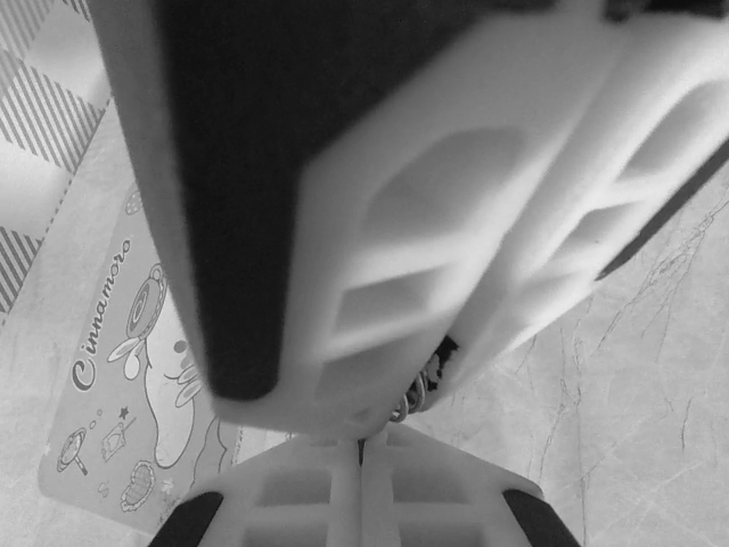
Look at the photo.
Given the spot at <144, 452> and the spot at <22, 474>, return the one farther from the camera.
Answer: the spot at <22, 474>
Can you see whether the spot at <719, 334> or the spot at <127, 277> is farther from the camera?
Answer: the spot at <127, 277>
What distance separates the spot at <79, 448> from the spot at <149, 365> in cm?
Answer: 5.3 cm
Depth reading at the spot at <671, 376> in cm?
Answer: 16.3 cm
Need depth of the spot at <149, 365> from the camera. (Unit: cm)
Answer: 20.1 cm
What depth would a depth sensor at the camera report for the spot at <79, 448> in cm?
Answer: 20.5 cm
